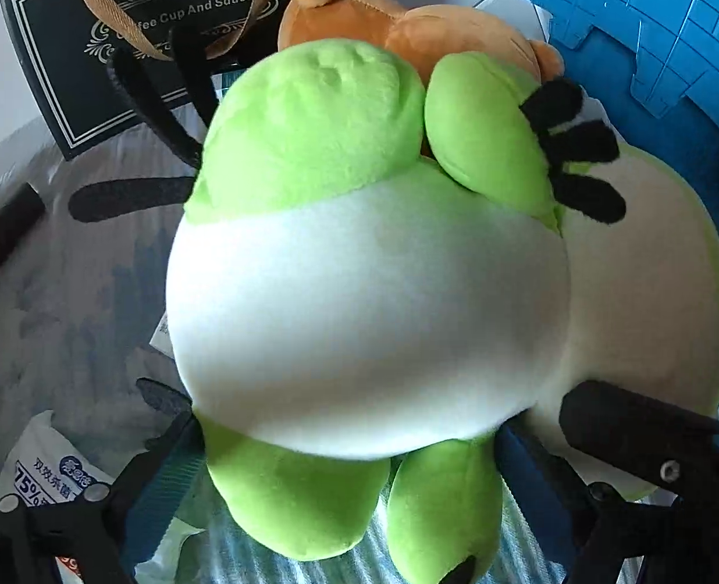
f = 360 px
[request] Estimate depth: pixel (568, 302). Use centimeters.
[reply] 8.7 cm.
[request] If I drew a straight line from pixel (552, 321) to pixel (337, 396), how long would it be? Use centimeters.
[reply] 5.9 cm.
[request] Say the depth of pixel (323, 67). Use centimeters.
[reply] 7.1 cm.
[request] Is it more than 12 cm from the camera to pixel (457, 277)? (yes/no)
[reply] No.
[request] How far back from the lens is pixel (620, 409)? Use centimeters.
[reply] 6.3 cm.
